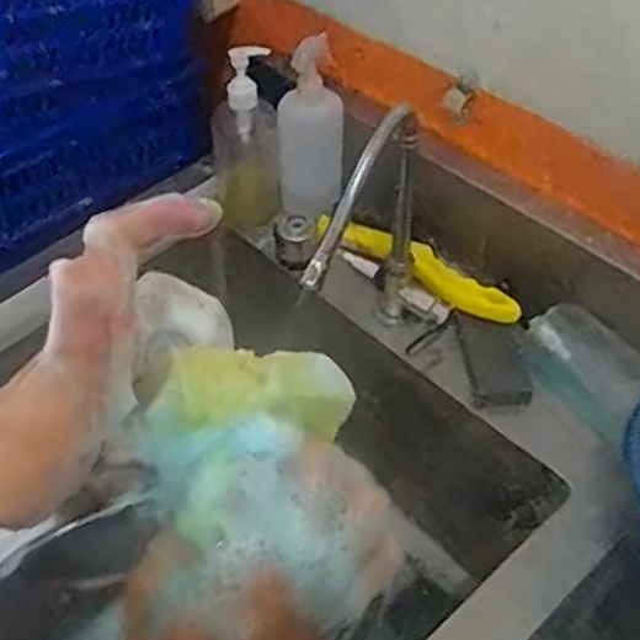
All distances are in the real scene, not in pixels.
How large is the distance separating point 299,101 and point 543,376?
38.0 centimetres

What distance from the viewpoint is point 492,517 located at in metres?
0.831

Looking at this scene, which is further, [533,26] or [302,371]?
[533,26]

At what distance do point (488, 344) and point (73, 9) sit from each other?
0.530 m

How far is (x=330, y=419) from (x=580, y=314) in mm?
499

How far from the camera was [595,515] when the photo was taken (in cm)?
67.8

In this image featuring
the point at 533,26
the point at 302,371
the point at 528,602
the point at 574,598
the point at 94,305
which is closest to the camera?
the point at 94,305

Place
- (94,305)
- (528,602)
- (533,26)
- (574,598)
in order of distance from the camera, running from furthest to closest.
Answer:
(574,598)
(533,26)
(528,602)
(94,305)

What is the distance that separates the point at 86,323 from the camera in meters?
0.227

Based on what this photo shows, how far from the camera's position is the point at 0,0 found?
73.7 centimetres

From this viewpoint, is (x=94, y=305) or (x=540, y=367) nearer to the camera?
(x=94, y=305)

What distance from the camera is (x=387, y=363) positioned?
2.835ft

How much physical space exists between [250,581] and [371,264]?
61.8 cm

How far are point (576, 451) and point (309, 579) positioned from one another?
499 mm

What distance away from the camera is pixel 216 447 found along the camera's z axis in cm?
29.0

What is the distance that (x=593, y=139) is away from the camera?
2.377 feet

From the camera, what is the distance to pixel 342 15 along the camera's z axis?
0.853 m

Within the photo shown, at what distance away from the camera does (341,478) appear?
1.011 ft

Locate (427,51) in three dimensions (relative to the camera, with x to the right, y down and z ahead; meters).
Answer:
(0.103, -0.261, 0.807)

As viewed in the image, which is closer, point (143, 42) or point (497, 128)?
point (497, 128)

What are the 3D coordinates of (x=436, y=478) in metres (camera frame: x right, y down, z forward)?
(0.119, 0.166, 0.856)

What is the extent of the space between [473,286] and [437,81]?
20.2cm

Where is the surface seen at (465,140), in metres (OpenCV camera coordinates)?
(0.142, -0.176, 0.821)
